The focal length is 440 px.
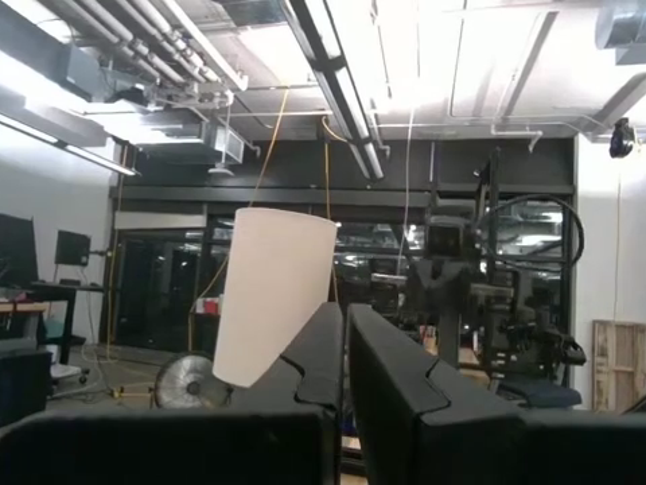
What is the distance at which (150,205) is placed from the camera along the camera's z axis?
5085 millimetres

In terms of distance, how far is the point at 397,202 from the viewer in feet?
15.270

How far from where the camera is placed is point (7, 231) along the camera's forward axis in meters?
3.451

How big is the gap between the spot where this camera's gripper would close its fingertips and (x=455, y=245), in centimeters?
46.3

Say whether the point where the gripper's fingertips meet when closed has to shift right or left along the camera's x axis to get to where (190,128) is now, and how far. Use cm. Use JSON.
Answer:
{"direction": "left", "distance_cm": 136.2}

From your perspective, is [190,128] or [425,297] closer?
[425,297]

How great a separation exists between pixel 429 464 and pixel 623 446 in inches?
0.98

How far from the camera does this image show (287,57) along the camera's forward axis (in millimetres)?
3543

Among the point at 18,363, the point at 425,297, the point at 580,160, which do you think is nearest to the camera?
the point at 425,297

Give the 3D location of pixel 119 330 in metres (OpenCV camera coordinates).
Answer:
(-2.319, 1.002, 4.881)

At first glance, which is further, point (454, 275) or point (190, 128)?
point (190, 128)

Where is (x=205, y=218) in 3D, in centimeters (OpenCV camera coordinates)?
(-135.5, -27.0, 498.7)

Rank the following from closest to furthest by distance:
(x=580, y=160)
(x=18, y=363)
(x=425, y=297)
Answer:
(x=425, y=297) → (x=18, y=363) → (x=580, y=160)

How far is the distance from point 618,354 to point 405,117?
109.27 inches

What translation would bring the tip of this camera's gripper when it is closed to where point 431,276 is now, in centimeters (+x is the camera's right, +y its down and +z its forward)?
(11.7, 2.0, 39.7)

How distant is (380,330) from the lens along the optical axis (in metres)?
0.087

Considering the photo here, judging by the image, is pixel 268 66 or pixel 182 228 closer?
pixel 268 66

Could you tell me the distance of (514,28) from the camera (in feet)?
9.579

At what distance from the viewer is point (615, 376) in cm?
366.3

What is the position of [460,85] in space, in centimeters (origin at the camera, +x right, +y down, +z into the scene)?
(113.4, -129.2, 360.8)

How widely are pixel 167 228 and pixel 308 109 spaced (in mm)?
2130

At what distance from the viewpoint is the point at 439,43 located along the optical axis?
3094 millimetres

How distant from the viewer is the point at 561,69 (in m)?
3.318

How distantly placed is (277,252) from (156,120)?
4.367 metres

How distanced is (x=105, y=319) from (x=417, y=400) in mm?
5491

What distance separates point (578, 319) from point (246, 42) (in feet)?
11.935

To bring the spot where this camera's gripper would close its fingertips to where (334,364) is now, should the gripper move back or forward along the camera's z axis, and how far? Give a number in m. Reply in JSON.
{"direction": "back", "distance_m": 0.038}
